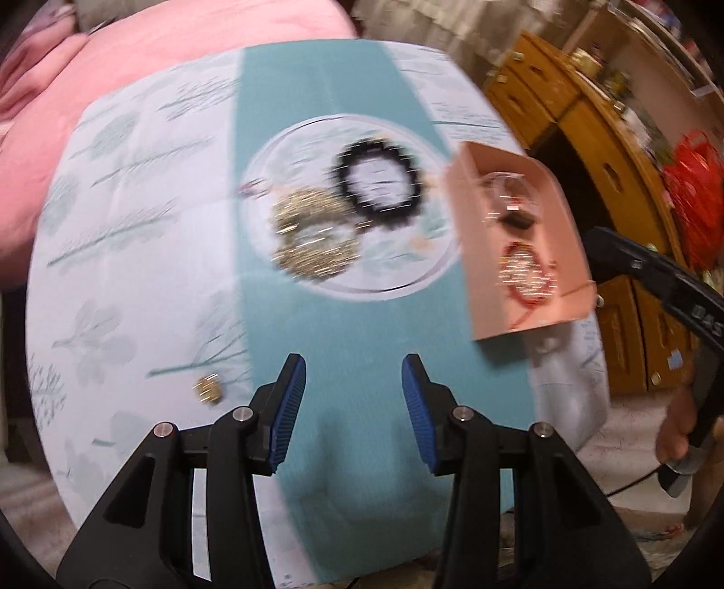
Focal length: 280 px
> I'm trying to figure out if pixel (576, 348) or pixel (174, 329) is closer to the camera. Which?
pixel (174, 329)
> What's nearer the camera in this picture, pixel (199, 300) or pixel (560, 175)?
pixel (199, 300)
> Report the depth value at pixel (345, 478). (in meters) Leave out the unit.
0.170
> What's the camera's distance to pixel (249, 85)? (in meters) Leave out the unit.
0.267
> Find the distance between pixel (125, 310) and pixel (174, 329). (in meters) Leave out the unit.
0.056
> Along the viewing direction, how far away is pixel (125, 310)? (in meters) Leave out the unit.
0.174
